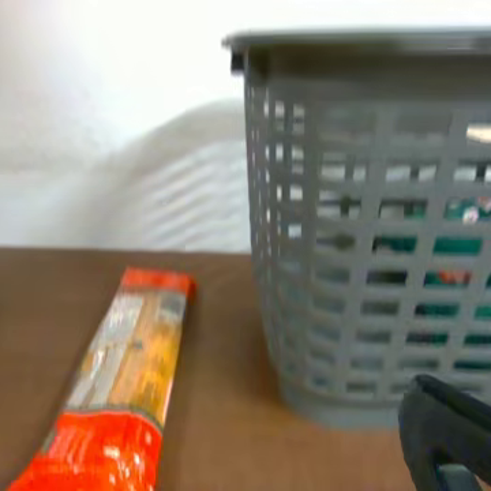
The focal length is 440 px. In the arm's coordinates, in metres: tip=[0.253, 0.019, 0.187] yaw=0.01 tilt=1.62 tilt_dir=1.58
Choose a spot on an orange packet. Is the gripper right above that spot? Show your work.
Orange packet: pixel (98, 454)
Spot straight below the gripper: below the picture
Error right in the picture ~ -0.053 m
Error up in the picture ~ 0.129 m
Picture right, in the arm's axes = (cos(yaw), sin(yaw)) = (cos(0.01), sin(0.01)) = (1.000, 0.010)
Picture up, in the arm's axes = (-sin(yaw), cos(yaw)) = (-0.010, 1.000)
Move = error right * picture right + error up * picture up = -0.053 * (1.000, 0.010) + 0.129 * (-0.010, 1.000) = (-0.054, 0.128) m
Goal = tip + move = (0.253, 0.019) + (-0.054, 0.128) = (0.199, 0.147) m
Length of the move = sqrt((-0.054)**2 + 0.128**2) = 0.139 m
Lined up (within 0.02 m)? 0.139 >= 0.02, so no
